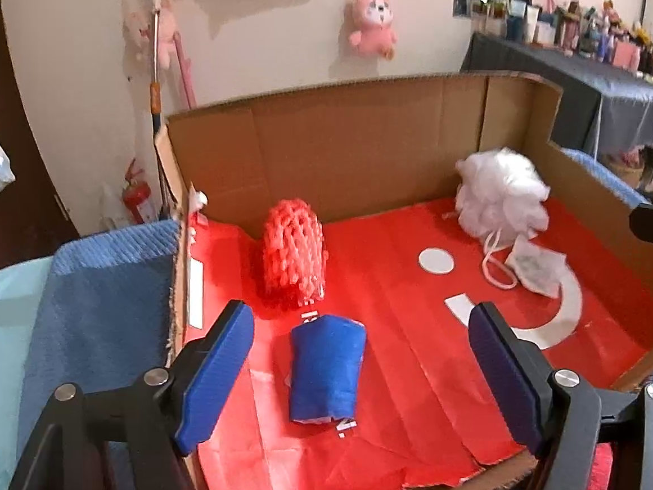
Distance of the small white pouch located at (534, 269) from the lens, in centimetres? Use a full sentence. The small white pouch located at (534, 269) sits 27.4 centimetres from the camera.
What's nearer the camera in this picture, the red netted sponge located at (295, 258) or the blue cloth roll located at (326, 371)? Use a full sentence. Between the red netted sponge located at (295, 258) and the blue cloth roll located at (326, 371), the one more in the foreground is the blue cloth roll.
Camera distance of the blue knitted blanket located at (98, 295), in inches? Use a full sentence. Along the camera's viewing axis, the blue knitted blanket located at (98, 295) is 9.9 inches out.
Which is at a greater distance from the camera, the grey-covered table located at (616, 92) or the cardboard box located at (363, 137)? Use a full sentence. Between the grey-covered table located at (616, 92) and the cardboard box located at (363, 137), the greater distance from the camera belongs to the grey-covered table.
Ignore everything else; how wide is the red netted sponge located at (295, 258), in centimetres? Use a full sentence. To grasp the red netted sponge located at (295, 258), the gripper must open about 5.2 centimetres.
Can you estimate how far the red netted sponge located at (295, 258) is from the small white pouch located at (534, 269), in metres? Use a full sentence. In the real scene, the small white pouch located at (534, 269) and the red netted sponge located at (295, 258) are separated by 0.201 metres, point to point.
